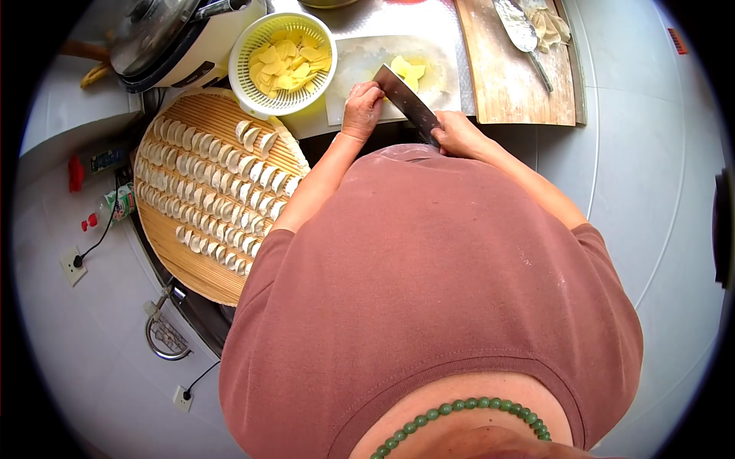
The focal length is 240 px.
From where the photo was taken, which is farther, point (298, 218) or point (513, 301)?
point (298, 218)

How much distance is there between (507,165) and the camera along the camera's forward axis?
306 mm

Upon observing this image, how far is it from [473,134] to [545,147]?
0.583 metres

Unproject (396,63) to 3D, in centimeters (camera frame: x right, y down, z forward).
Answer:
(4.8, -33.8, 39.5)

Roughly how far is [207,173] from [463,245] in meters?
0.541

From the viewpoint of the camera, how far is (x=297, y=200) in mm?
350

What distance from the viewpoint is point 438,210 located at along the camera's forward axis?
195mm

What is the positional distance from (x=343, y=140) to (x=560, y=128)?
0.713 meters

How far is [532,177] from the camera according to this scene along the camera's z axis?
29.3 cm

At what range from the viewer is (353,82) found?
0.421 metres

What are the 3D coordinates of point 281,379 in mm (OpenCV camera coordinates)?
(-68, 111, 139)

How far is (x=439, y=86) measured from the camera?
1.388 feet

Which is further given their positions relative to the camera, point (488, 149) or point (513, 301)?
point (488, 149)

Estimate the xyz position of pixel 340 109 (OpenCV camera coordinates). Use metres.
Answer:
(-0.069, -0.249, 0.442)

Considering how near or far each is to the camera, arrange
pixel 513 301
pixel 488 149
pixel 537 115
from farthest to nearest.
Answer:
1. pixel 537 115
2. pixel 488 149
3. pixel 513 301

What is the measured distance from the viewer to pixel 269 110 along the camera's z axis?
0.385 meters

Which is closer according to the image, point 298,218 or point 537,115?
point 298,218

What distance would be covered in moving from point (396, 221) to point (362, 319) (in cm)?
8.6

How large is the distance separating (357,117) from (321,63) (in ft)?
0.502

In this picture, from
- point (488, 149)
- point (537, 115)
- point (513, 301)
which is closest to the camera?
point (513, 301)

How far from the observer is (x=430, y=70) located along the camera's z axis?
408 millimetres

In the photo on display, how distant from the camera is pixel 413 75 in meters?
0.407

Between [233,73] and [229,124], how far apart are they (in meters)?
0.121
